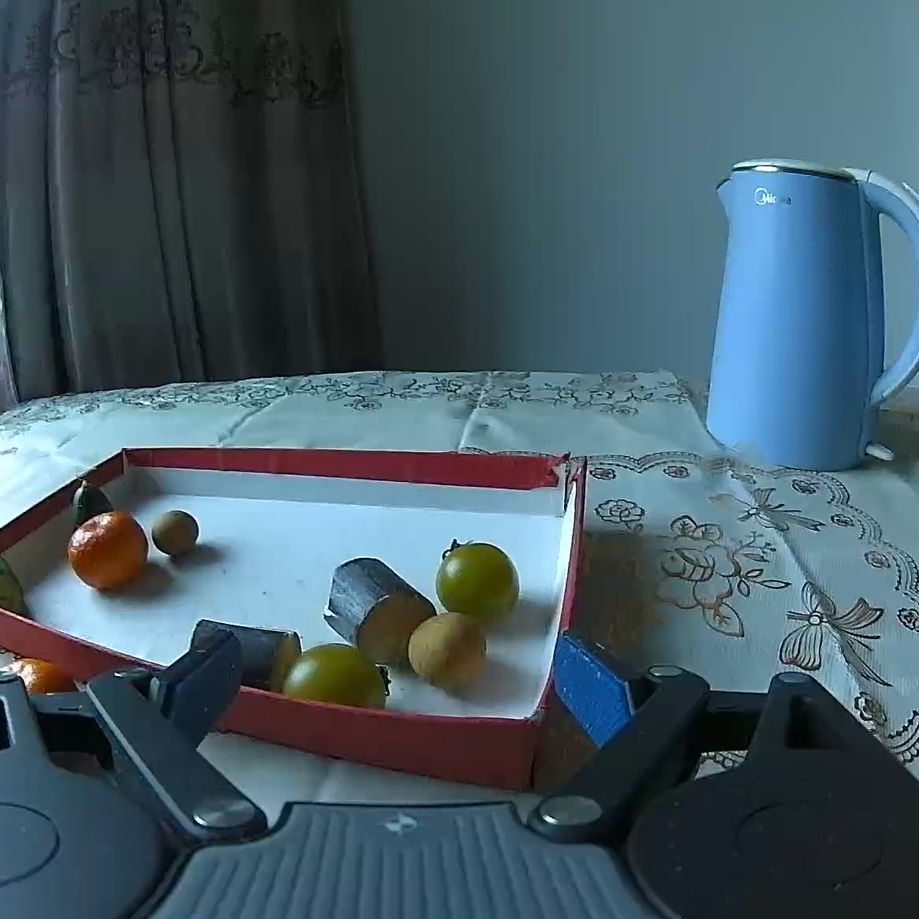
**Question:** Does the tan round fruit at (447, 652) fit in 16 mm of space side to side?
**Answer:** No

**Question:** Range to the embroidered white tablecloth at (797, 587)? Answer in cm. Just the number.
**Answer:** 24.4

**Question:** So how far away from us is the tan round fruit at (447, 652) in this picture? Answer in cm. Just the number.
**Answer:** 21.0

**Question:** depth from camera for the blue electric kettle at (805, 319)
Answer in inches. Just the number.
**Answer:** 13.4

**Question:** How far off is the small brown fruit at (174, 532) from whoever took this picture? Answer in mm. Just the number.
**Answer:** 315

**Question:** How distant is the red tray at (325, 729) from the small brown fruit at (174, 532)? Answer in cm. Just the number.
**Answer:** 17.7

